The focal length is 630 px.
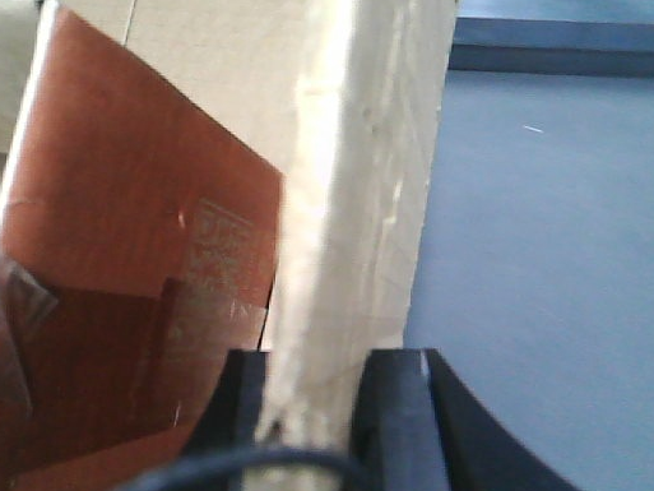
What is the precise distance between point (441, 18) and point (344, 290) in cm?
9.6

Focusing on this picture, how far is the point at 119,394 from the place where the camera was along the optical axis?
0.504ft

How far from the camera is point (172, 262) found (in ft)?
0.55

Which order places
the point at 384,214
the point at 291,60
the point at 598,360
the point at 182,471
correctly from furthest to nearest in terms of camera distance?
the point at 598,360 → the point at 291,60 → the point at 384,214 → the point at 182,471

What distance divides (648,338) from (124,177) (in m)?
0.54

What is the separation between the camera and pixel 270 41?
1.005 feet

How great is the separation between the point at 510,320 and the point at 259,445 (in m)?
0.54

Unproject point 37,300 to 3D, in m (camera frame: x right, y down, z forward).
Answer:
(-0.053, 0.010, 0.117)

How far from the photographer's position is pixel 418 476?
8.3cm

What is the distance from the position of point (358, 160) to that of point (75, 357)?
0.251 feet

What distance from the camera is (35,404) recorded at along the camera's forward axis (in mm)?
122

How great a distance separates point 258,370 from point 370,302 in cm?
2.7

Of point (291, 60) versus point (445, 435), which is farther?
point (291, 60)

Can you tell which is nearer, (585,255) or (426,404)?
(426,404)

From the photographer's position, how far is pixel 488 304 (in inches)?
23.84

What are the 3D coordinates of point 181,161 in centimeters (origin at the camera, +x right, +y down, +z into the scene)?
(-3.8, -2.2, 16.4)

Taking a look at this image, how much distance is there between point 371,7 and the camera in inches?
3.50

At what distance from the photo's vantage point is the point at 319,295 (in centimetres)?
8.3

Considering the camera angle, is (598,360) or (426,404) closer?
(426,404)

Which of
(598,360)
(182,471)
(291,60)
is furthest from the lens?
(598,360)

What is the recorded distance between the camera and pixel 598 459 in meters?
0.50

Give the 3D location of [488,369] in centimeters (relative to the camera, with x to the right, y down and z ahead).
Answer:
(14.3, 10.9, 56.4)
